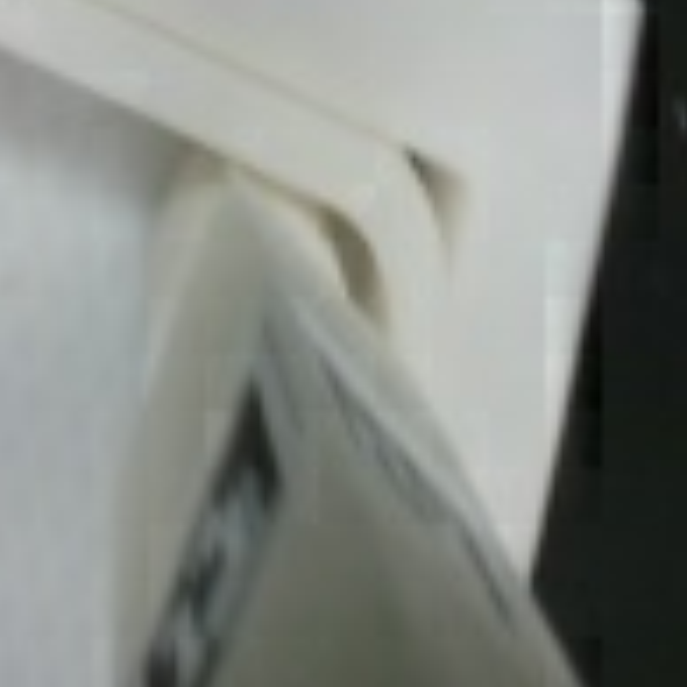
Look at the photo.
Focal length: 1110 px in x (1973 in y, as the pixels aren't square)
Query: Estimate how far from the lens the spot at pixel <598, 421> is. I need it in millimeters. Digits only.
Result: 206
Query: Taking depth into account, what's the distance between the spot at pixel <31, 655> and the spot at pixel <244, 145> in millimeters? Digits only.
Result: 73
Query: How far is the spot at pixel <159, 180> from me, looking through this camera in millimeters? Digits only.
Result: 183
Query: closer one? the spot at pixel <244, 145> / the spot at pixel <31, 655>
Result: spot at pixel <244, 145>
